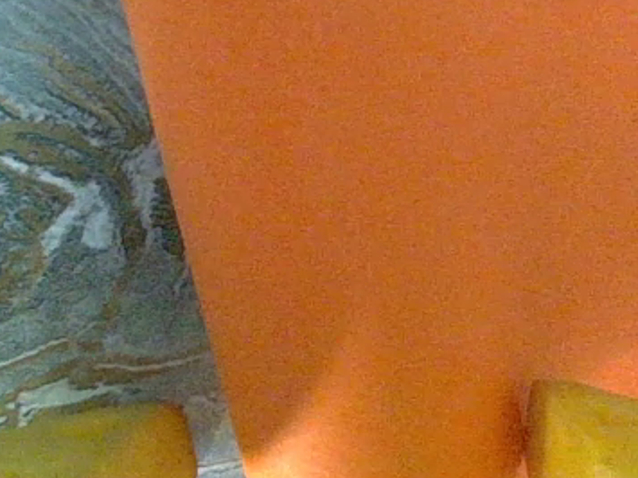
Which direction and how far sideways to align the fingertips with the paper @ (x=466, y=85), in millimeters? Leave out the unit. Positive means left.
-15
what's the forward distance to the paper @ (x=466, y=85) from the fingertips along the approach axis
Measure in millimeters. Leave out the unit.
10
